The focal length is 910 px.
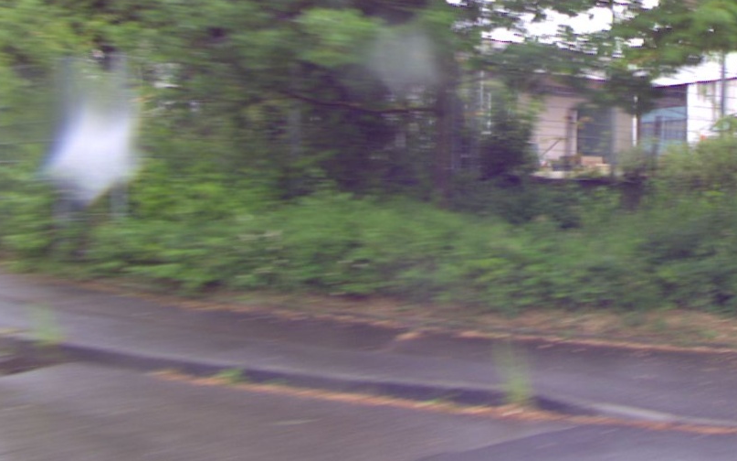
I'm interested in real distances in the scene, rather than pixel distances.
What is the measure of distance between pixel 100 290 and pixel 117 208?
112cm

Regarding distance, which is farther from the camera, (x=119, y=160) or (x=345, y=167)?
(x=345, y=167)

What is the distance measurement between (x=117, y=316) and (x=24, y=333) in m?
0.81

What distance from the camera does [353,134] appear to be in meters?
11.4

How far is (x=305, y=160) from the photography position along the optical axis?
1044cm

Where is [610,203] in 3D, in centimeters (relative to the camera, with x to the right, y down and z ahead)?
(316, -33, 1156)

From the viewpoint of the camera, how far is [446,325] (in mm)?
8095

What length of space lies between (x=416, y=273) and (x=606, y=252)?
193 cm

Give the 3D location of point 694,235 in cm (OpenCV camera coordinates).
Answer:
(317, 5, 850)

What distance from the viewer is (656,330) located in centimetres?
777

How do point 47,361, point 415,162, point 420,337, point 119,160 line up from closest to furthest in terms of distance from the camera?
point 47,361, point 420,337, point 119,160, point 415,162

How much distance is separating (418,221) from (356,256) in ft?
2.81

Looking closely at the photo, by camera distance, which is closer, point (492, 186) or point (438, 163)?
point (438, 163)

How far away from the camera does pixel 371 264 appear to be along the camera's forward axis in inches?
336

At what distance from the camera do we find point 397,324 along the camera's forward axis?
814 centimetres

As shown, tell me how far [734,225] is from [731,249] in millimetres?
322

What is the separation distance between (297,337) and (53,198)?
4.19 meters

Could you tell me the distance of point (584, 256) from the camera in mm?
8362

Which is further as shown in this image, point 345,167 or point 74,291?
point 345,167

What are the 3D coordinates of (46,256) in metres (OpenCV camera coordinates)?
(-3.33, 0.26, 10.29)

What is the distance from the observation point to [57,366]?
6981mm

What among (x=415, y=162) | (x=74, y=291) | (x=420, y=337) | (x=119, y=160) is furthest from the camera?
(x=415, y=162)

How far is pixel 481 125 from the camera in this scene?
484 inches
